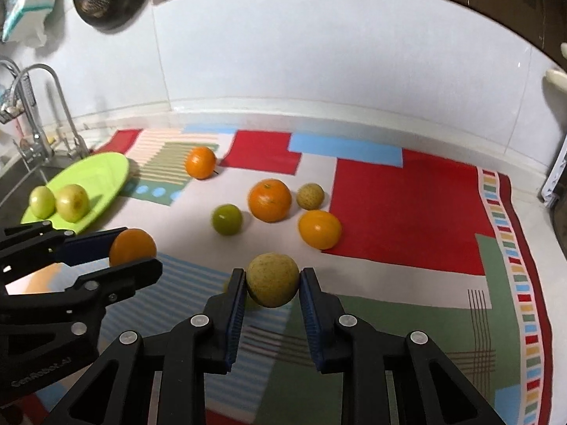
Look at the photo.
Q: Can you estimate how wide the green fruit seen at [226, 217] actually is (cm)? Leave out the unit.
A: 2.8
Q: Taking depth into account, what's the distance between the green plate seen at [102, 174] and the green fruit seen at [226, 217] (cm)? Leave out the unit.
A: 25.5
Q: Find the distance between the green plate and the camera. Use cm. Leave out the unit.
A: 31.1
